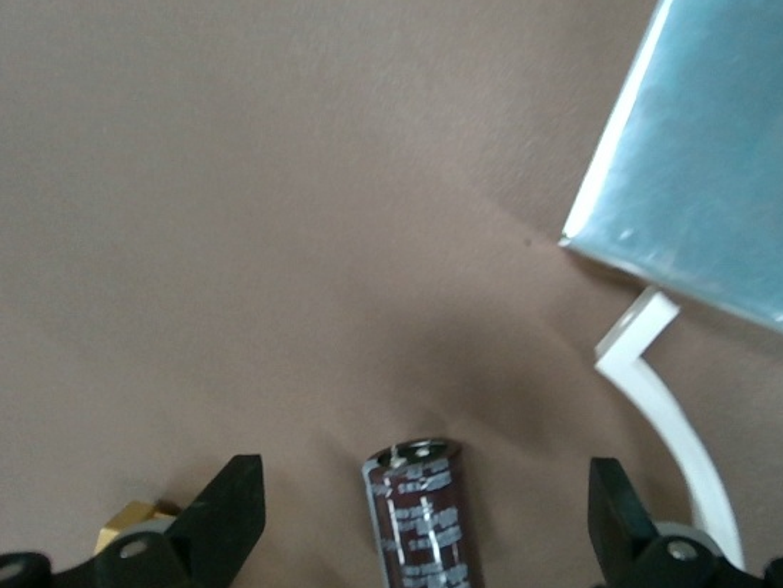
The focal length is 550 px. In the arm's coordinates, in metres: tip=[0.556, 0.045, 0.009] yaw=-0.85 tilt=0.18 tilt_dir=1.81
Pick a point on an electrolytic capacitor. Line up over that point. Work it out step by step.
Electrolytic capacitor: at (422, 525)
Going straight down, the gripper lands at: (426, 487)
Gap right in the image ≈ 0.000 m
Gap up in the image ≈ -0.011 m
Image right, in the arm's axes = (cos(yaw), sin(yaw)) = (cos(-0.85), sin(-0.85)) = (0.660, -0.751)
Image up, in the arm's axes = (-sin(yaw), cos(yaw)) = (0.751, 0.660)
Move = gap right · image right + gap up · image up = 0.000 · (0.660, -0.751) + (-0.011) · (0.751, 0.660) = (-0.008, -0.007) m
Target = tip + move = (0.556, 0.045) + (-0.008, -0.007) = (0.548, 0.038) m
Distance to move = √((-0.008)² + (-0.007)²) = 0.011 m
Lined up before the move (within 0.02 m)? 0.011 < 0.02, so yes
